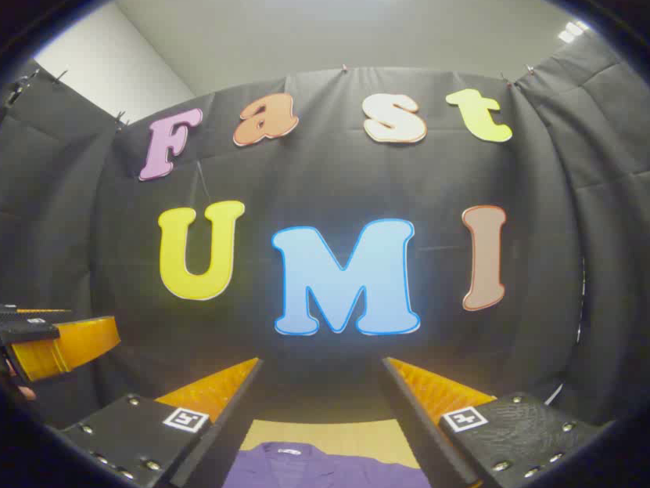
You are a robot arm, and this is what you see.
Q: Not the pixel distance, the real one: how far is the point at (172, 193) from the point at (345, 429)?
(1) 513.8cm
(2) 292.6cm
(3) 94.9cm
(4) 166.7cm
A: (3)
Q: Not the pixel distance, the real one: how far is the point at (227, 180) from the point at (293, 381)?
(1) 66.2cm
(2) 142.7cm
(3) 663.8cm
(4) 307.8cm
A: (1)
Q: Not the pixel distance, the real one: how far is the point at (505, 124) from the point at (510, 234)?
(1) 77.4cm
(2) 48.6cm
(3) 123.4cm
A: (2)
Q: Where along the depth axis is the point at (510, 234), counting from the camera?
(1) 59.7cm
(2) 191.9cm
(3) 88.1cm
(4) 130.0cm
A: (1)
